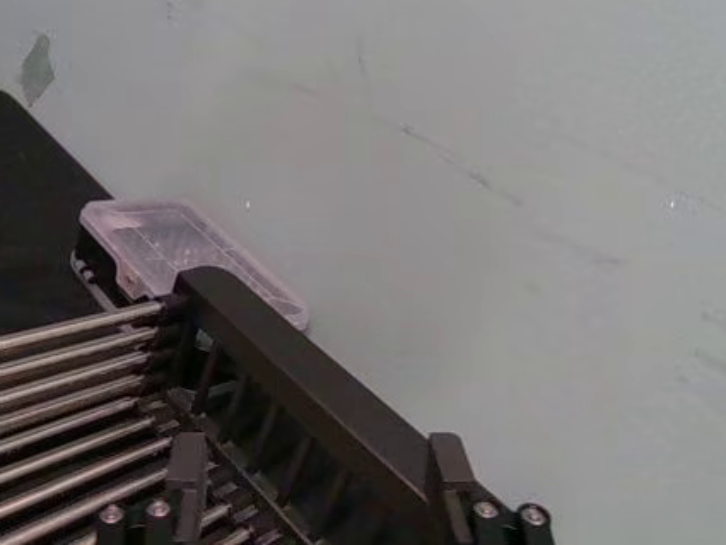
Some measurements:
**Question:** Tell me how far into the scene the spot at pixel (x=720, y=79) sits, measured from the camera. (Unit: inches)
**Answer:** 11.3 inches

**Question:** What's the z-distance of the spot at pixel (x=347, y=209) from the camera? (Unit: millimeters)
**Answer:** 426 millimeters

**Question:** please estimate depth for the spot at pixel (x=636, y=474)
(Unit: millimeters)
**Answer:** 328 millimeters

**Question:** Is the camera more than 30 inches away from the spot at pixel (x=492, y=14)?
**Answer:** no

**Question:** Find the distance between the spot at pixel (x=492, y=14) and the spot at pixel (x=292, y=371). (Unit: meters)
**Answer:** 0.207 meters

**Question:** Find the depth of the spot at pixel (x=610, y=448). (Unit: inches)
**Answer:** 13.2 inches

